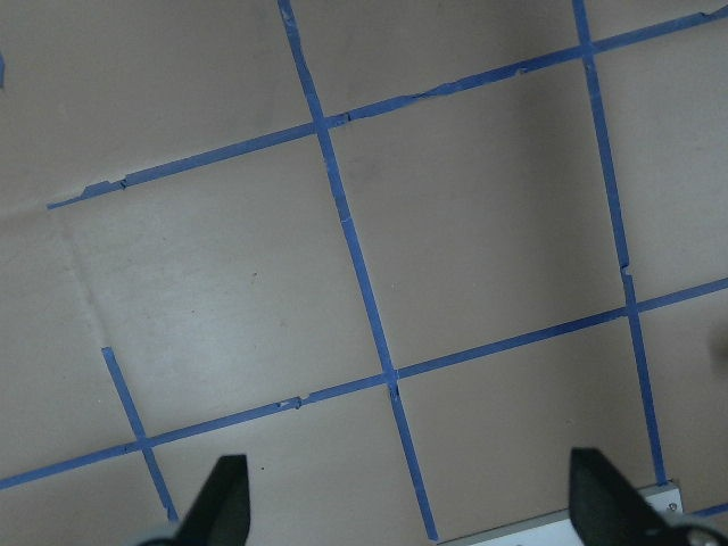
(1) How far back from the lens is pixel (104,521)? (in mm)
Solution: 531 millimeters.
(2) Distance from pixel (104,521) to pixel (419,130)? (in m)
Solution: 0.492 meters.
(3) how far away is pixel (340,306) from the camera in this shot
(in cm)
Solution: 49.5 centimeters.
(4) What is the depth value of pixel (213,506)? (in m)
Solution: 0.118 meters.
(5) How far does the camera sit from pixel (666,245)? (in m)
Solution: 0.496 meters.
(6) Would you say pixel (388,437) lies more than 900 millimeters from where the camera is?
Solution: No.
